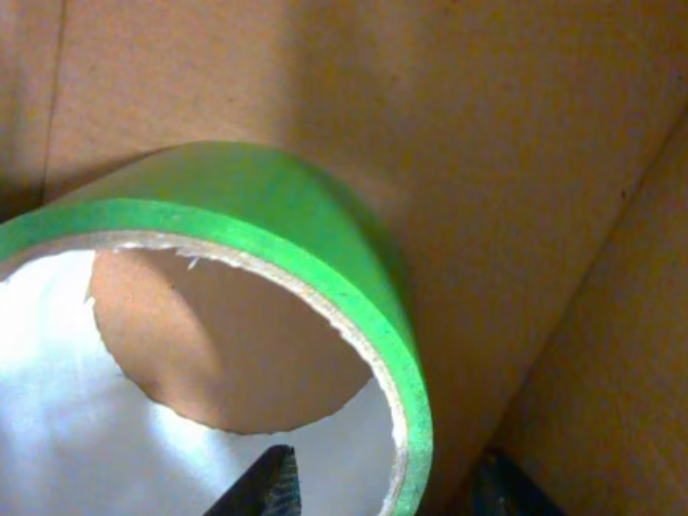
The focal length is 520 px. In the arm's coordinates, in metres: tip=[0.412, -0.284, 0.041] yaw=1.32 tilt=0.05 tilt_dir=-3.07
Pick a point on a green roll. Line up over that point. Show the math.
Green roll: pixel (175, 205)
Spot straight below the gripper: (387, 469)
Error right in the image ≈ -0.026 m
Error up in the image ≈ 0.053 m
Image right, in the arm's axes = (cos(yaw), sin(yaw)) = (cos(1.32), sin(1.32)) = (0.248, 0.969)
Image up, in the arm's axes = (-sin(yaw), cos(yaw)) = (-0.969, 0.248)
Move = error right × image right + error up × image up = -0.026 × (0.248, 0.969) + 0.053 × (-0.969, 0.248) = (-0.058, -0.012) m
Goal = tip + move = (0.412, -0.284) + (-0.058, -0.012) = (0.354, -0.296) m
Distance to move = √((-0.058)² + (-0.012)²) = 0.059 m
Lined up already (within 0.02 m)? 0.059 ≥ 0.02, so no
